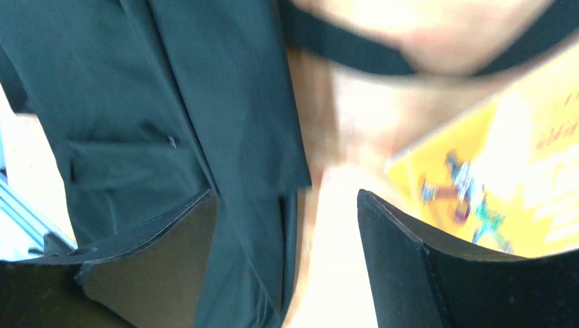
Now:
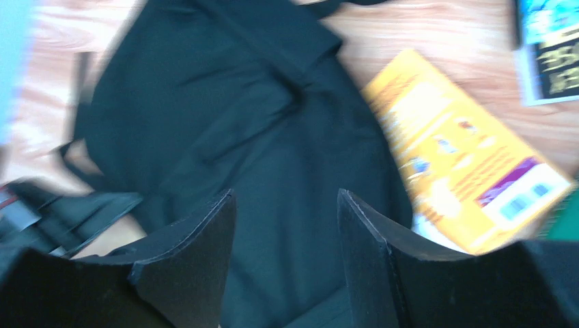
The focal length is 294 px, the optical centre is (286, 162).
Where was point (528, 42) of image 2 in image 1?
out of view
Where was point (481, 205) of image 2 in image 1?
out of view
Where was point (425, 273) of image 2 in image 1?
on the gripper
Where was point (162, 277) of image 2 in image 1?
on the gripper
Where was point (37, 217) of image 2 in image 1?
out of view
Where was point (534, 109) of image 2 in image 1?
out of view
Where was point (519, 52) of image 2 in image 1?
out of view
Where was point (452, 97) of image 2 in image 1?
out of view
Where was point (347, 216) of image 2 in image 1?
on the gripper
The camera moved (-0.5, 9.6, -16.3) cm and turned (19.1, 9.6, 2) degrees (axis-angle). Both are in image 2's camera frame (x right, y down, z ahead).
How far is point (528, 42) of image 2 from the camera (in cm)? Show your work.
Match in image 1: out of view, so can't triangulate
Estimated depth ≈ 26.3 cm
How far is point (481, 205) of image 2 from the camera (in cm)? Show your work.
Match in image 1: out of view, so can't triangulate
Estimated depth ≈ 28.3 cm
